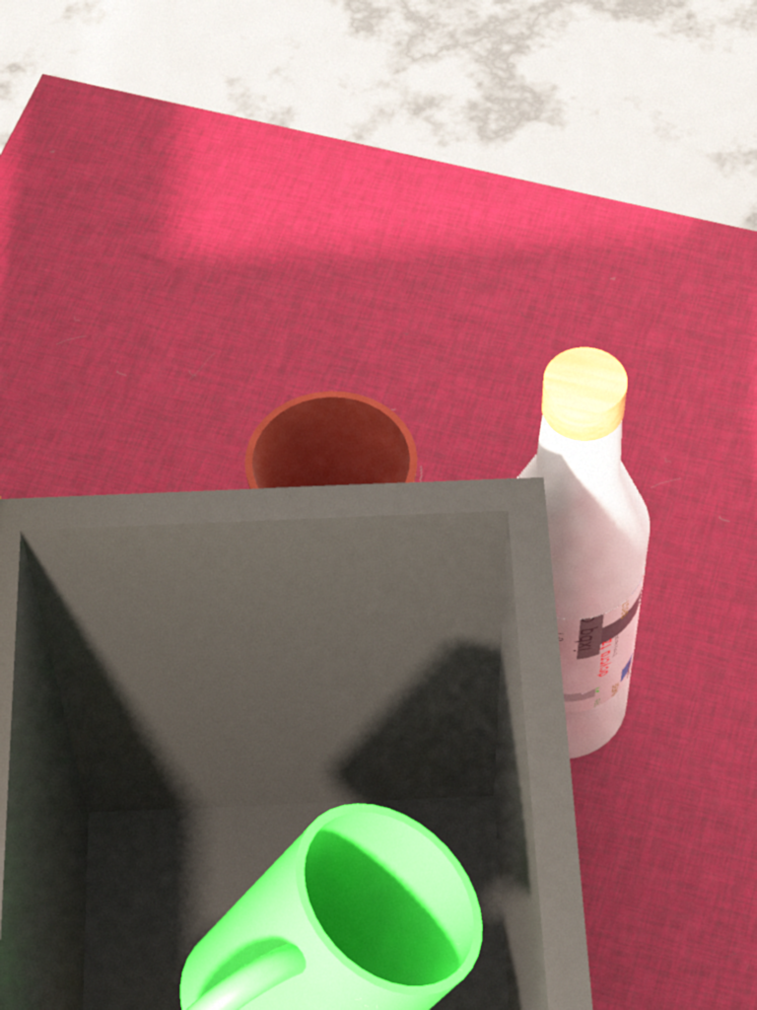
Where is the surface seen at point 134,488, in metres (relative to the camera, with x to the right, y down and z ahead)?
(-0.113, -0.008, 1.164)

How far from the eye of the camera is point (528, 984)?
87.9cm

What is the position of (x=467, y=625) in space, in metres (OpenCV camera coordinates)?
(0.034, 0.046, 0.953)

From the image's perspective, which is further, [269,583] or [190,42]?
[190,42]

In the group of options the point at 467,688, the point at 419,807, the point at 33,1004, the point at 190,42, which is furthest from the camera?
the point at 190,42

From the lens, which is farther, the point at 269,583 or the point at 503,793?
the point at 503,793

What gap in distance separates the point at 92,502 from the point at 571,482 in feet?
0.58

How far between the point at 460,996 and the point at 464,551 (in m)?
0.21

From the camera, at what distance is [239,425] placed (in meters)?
1.18

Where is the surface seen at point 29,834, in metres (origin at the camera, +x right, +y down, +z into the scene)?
(-0.122, 0.115, 0.878)

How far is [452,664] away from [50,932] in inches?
7.27

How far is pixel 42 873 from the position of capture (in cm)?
91.0

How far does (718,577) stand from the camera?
1132mm

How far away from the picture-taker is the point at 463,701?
1.00m

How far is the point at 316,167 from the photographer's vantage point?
1.27 m

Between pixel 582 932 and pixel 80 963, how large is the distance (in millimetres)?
289

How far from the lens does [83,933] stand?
1030 millimetres

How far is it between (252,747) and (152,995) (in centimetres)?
10.8

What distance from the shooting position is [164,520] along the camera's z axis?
2.917 feet

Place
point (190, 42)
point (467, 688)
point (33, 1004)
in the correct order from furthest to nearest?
point (190, 42), point (467, 688), point (33, 1004)

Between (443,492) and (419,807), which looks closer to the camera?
(443,492)

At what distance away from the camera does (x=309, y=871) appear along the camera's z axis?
2.715 ft

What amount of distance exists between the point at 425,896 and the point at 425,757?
220 millimetres
